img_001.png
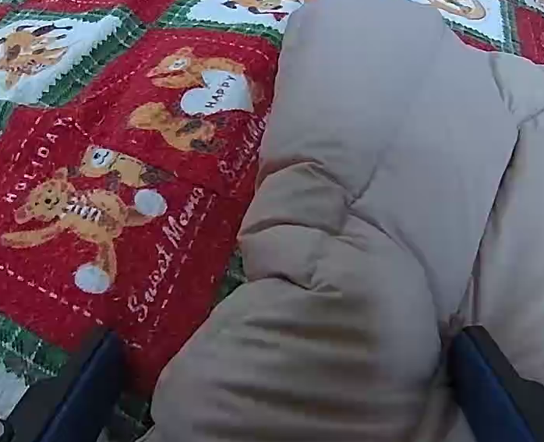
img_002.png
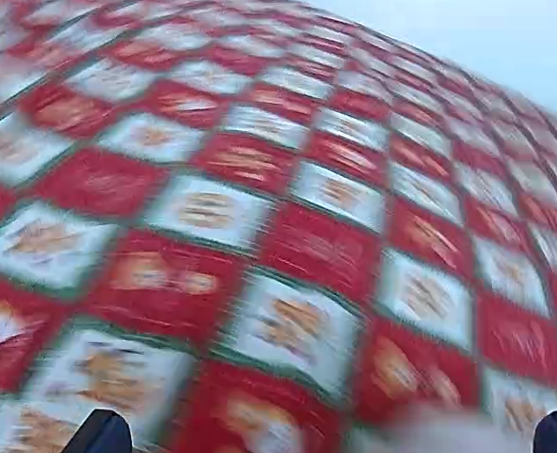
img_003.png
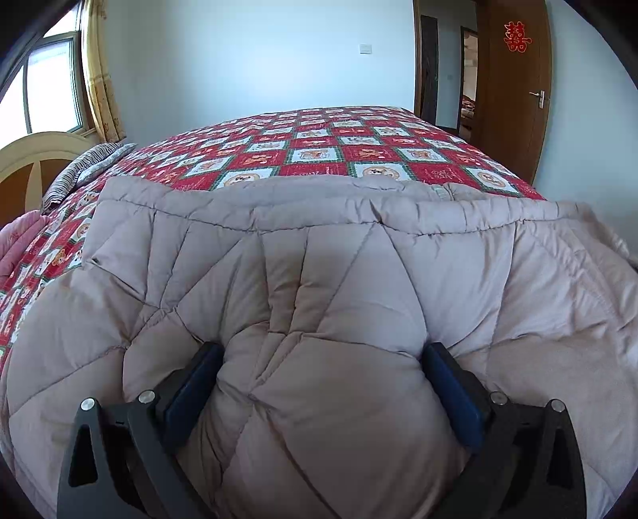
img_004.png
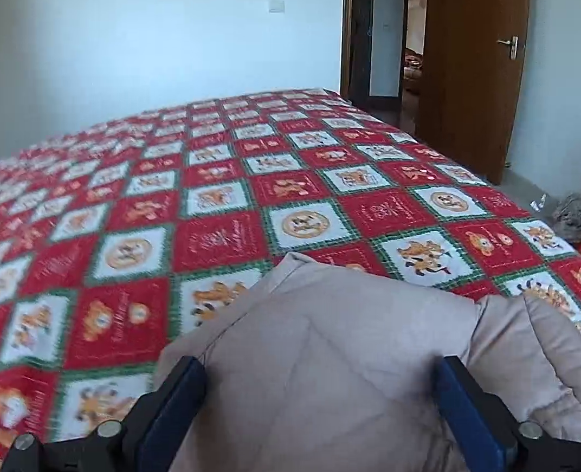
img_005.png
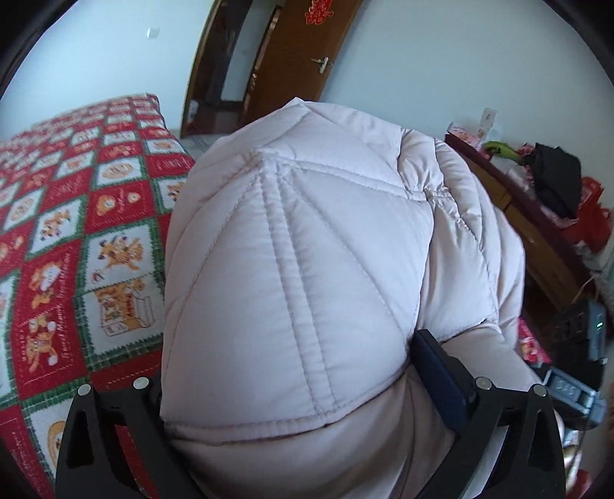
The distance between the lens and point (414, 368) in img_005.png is 91 mm.
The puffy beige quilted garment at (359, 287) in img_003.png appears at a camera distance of 107 mm.
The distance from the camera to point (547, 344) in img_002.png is 431 mm.
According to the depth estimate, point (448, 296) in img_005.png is 107 mm from the camera.
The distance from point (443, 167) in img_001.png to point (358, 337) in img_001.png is 56 mm.
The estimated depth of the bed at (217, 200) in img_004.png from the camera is 392 mm.
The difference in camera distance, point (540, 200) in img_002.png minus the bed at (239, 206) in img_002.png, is 249 mm.
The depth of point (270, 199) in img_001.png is 110 mm.
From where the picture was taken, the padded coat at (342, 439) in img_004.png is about 92 mm away.
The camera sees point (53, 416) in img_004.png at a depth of 159 mm.
